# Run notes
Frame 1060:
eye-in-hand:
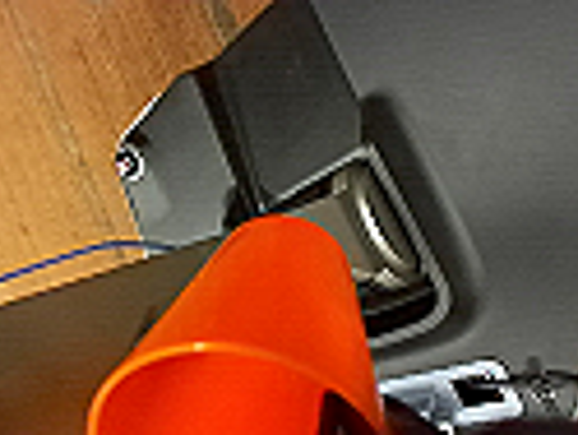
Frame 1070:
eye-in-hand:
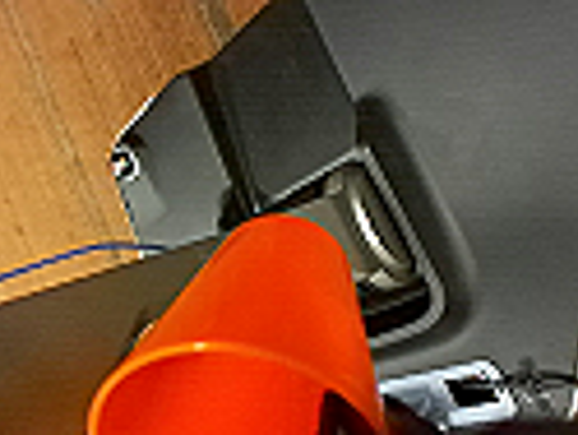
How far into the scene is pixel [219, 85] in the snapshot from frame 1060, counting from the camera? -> 57.8 cm
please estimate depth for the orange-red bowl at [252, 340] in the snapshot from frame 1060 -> 9.4 cm
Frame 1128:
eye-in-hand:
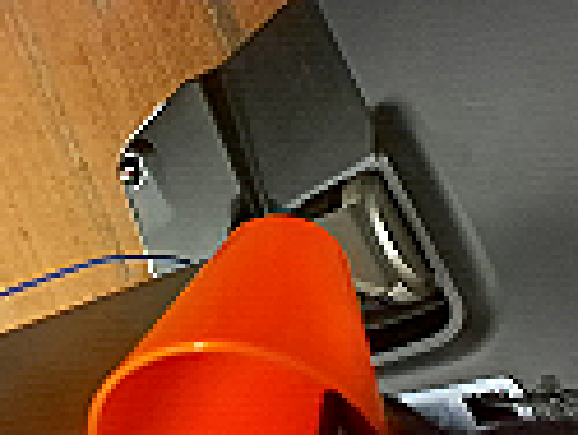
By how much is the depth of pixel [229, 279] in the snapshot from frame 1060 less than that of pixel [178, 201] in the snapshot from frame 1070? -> 46.9 cm
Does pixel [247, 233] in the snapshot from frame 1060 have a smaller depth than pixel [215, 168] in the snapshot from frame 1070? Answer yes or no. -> yes
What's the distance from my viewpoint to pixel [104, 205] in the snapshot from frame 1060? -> 115.9 cm
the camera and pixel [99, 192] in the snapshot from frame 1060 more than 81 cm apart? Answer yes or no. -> yes
